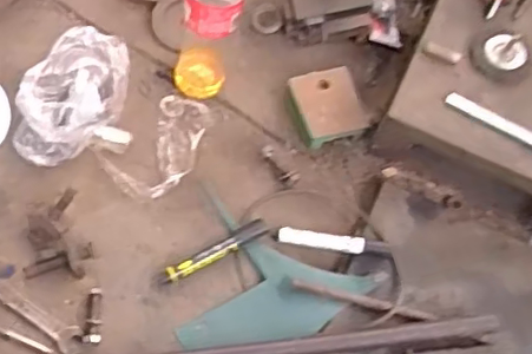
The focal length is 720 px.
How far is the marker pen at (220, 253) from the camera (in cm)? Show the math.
Opposite edges: (158, 282), (266, 223)
Real size across the line of sight ≈ 13.2 cm
Apparent size = √((266 − 158)² + (282 − 223)²) = 123 px
Distance = focal length × real size ÷ apparent size = 720 × 13.2 ÷ 123 = 77.3 cm
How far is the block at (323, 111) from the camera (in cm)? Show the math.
Opposite edges: (314, 71), (335, 139)
Real size across the line of sight ≈ 8.5 cm
Apparent size = √((335 − 314)² + (139 − 71)²) = 71 px
Distance = focal length × real size ÷ apparent size = 720 × 8.5 ÷ 71 = 86.2 cm
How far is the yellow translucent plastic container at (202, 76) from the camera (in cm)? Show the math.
Opposite edges: (172, 75), (225, 75)
Real size across the line of sight ≈ 6.4 cm
Apparent size = 225 − 172 = 53 px
Distance = focal length × real size ÷ apparent size = 720 × 6.4 ÷ 53 = 86.9 cm
